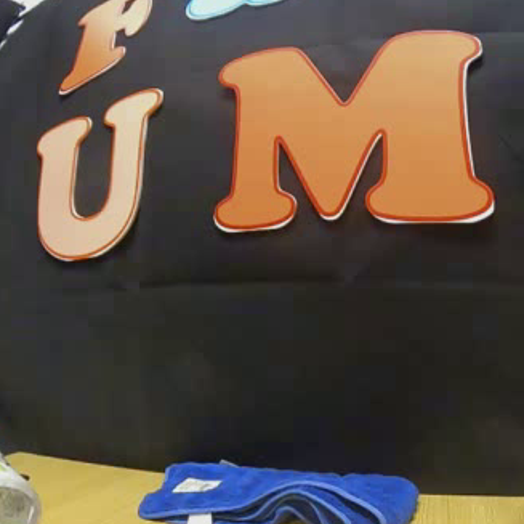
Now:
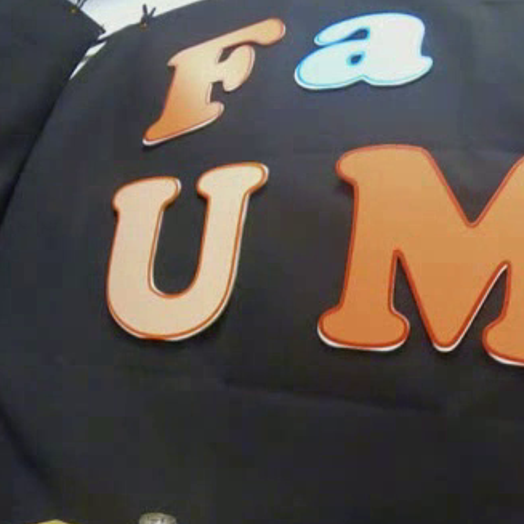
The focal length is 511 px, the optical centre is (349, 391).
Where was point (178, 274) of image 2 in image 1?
[94, 198]
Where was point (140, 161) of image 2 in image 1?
[58, 109]
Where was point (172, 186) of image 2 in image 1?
[84, 124]
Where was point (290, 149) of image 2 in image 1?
[184, 73]
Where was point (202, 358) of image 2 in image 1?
[121, 268]
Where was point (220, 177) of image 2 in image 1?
[122, 107]
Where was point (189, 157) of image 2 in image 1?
[98, 97]
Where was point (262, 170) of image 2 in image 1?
[157, 94]
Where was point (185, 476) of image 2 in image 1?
[118, 384]
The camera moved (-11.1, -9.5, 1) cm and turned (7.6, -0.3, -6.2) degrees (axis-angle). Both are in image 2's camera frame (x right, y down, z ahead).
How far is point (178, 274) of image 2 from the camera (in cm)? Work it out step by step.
In image 1: (94, 198)
Lens distortion: too large to triangulate
Depth by eye ~ 72.7 cm
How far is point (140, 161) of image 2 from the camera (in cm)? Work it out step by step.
In image 1: (58, 109)
Lens distortion: too large to triangulate
Depth by eye ~ 79.3 cm
